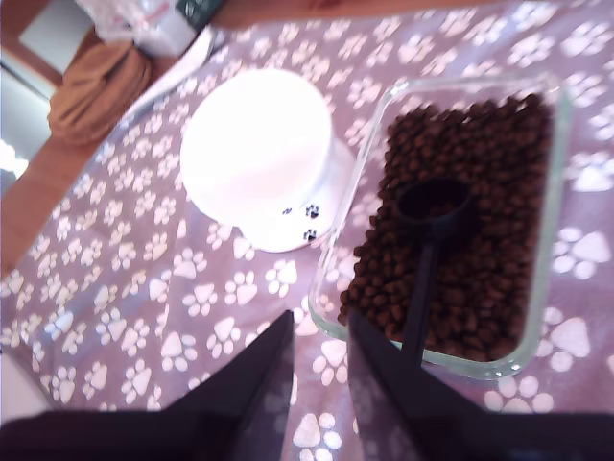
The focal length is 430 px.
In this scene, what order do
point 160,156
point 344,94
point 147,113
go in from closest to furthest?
point 344,94
point 160,156
point 147,113

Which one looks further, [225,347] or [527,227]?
[225,347]

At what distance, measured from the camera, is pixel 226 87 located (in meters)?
0.365

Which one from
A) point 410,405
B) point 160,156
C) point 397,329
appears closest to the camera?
point 410,405

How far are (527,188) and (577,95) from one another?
0.119 meters

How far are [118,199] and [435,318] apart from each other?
43.5 cm

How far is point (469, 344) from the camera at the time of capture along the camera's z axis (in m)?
0.212

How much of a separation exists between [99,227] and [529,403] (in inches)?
18.86

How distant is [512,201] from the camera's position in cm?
25.0

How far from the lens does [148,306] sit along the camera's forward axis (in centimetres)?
40.8

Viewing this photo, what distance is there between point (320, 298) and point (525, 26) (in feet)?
0.934

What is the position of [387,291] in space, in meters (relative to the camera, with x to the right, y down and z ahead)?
(0.043, 0.035, 0.256)

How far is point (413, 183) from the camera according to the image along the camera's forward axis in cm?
28.1

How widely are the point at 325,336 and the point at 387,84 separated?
244 mm

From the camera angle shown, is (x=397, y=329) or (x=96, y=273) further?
(x=96, y=273)

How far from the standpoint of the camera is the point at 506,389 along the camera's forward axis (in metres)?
0.242

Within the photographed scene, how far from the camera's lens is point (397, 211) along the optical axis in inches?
10.35

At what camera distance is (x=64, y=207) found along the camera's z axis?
58.9cm

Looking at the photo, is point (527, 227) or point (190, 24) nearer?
point (527, 227)

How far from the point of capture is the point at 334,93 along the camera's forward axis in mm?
440

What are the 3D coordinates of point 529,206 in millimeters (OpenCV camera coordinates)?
(120, -15, 244)

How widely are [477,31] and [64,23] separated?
860mm

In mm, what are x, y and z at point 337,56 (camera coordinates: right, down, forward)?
(25, -190, 468)
